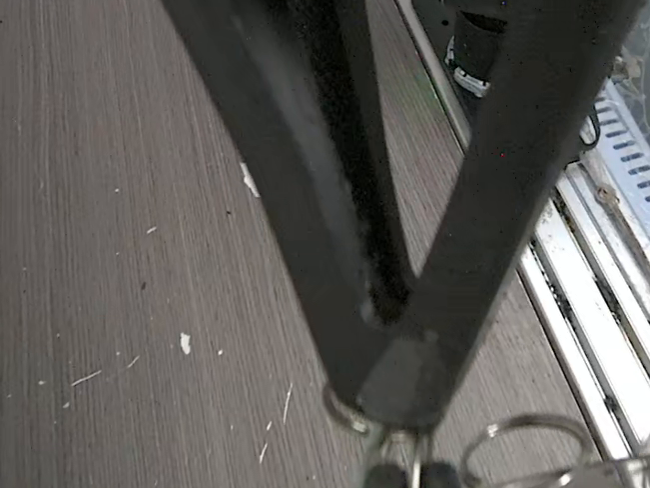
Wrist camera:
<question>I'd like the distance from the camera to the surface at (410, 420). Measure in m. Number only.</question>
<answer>0.095</answer>
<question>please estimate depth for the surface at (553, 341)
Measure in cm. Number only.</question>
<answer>40.8</answer>
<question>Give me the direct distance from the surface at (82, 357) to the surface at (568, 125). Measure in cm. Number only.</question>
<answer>40.7</answer>
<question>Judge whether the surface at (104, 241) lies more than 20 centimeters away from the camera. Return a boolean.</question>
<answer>True</answer>
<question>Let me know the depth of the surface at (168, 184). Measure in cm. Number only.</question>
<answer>48.5</answer>
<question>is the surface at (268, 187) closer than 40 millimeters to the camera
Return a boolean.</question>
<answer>False</answer>
